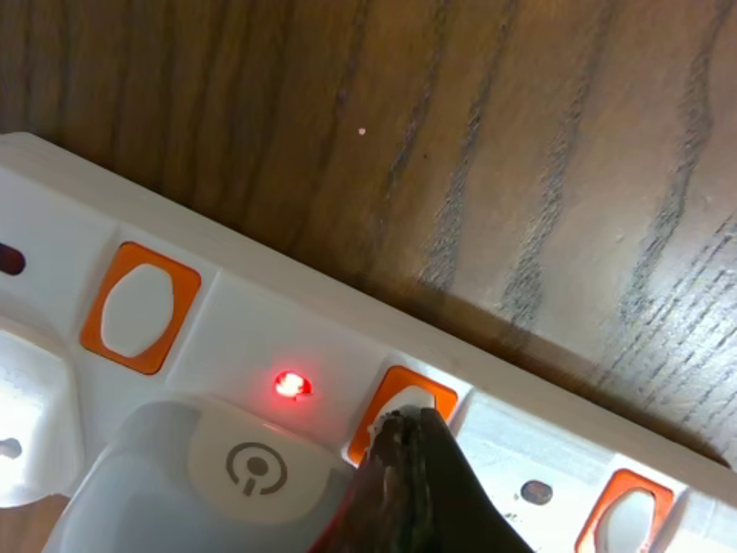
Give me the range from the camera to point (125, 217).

0.091 meters.

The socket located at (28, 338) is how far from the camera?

0.089 meters.

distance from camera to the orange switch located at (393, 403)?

0.096 meters.

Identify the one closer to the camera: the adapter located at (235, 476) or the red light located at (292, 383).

The adapter.

